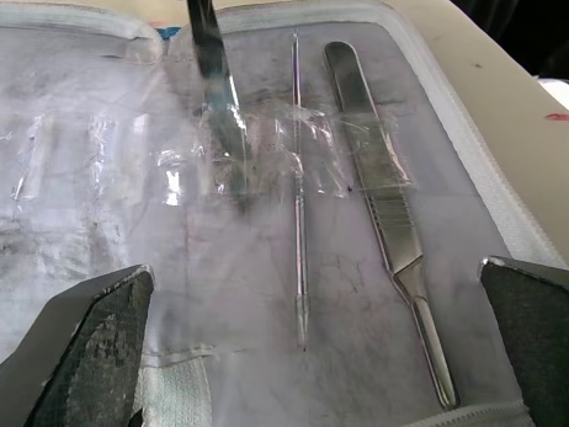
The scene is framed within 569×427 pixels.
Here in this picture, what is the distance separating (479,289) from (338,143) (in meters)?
0.053

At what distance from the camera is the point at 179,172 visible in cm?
12.4

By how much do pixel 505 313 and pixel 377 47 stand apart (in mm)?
111

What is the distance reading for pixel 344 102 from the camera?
5.76 inches

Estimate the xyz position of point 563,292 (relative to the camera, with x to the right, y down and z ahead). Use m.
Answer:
(0.042, 0.012, 0.074)

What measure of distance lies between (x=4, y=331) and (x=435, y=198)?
9.9 centimetres

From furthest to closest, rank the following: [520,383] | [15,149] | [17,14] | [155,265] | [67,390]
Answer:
1. [17,14]
2. [15,149]
3. [155,265]
4. [520,383]
5. [67,390]

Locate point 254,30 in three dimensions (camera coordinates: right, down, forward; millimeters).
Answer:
(-11, -66, 178)

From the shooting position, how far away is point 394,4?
20.3 cm

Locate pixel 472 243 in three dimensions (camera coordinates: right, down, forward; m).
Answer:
(0.042, 0.007, 0.110)

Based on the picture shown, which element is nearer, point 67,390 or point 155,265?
point 67,390

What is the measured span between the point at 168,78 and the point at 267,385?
4.15 inches

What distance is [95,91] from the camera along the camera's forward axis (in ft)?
0.493

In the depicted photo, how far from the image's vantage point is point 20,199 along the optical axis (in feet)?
0.386

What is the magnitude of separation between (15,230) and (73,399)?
0.064 metres

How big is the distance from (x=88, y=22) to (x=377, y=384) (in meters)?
0.161

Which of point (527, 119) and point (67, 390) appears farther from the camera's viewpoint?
point (527, 119)

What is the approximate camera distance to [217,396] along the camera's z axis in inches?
3.48

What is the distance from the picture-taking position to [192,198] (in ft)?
0.387

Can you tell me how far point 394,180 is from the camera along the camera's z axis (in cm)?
12.3

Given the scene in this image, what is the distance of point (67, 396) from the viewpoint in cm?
6.1

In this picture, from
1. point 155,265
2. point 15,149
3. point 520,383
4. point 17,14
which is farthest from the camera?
point 17,14

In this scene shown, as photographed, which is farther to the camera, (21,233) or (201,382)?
(21,233)
